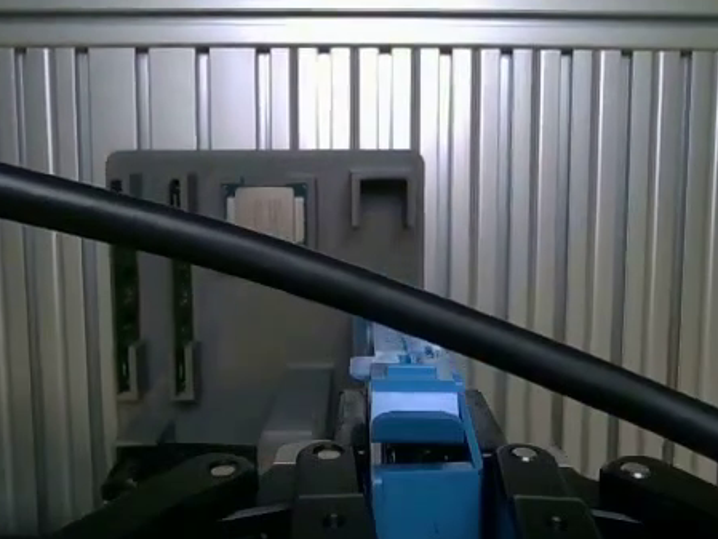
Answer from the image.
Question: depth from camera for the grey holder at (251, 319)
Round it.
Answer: Approx. 42 cm

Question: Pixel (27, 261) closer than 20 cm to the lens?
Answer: No

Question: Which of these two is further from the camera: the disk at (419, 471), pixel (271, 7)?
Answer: Pixel (271, 7)

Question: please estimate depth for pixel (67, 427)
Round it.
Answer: Approx. 44 cm

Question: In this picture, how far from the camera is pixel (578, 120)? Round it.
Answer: Approx. 41 cm

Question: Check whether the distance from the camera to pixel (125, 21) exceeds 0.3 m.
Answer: Yes

